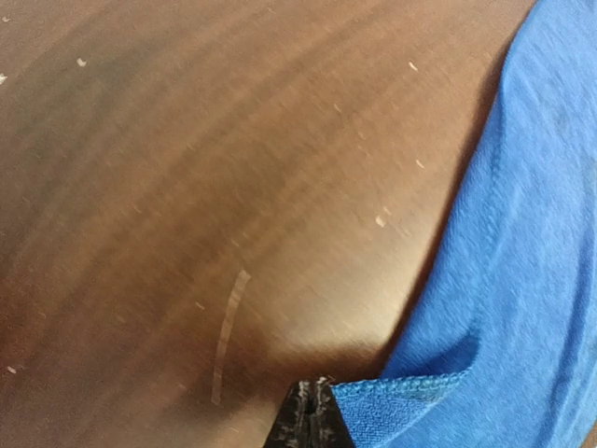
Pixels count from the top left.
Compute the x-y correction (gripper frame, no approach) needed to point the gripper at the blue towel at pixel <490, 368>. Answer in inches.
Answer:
The gripper should go 3.7 in to the right and 1.3 in down.
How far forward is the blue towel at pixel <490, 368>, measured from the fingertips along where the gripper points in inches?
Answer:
Roughly 1.2 in.
